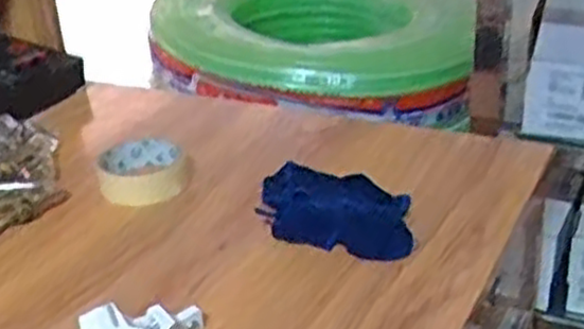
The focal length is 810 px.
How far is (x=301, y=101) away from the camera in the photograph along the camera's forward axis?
1.039m

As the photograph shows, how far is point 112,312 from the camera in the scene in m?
0.523

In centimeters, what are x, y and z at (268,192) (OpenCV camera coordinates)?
(-2.0, 2.4, 69.6)

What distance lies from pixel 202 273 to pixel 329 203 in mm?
118

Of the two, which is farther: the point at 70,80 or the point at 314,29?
the point at 314,29

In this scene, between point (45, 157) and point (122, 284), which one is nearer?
point (122, 284)

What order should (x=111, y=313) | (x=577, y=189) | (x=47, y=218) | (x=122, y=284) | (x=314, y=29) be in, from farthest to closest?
(x=314, y=29) → (x=577, y=189) → (x=47, y=218) → (x=122, y=284) → (x=111, y=313)

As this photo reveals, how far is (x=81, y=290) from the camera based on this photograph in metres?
0.629

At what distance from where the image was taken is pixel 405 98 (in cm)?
109.0

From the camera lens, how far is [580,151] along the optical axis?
847mm

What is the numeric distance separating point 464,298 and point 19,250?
0.359 m

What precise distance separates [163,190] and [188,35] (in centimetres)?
43.7

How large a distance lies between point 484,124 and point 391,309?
0.382 m

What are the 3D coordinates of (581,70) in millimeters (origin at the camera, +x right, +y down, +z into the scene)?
(291, -94, 817)

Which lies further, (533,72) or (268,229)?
(533,72)

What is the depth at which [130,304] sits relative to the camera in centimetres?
60.6

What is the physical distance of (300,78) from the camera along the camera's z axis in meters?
1.033

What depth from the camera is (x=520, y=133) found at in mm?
853

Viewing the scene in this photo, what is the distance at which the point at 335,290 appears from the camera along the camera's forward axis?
60.1 cm

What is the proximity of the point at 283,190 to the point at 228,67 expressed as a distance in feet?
1.385

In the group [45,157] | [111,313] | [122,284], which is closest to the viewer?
[111,313]

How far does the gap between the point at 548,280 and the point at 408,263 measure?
351mm

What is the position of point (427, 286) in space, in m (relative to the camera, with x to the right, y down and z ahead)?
(0.099, 0.088, 0.592)
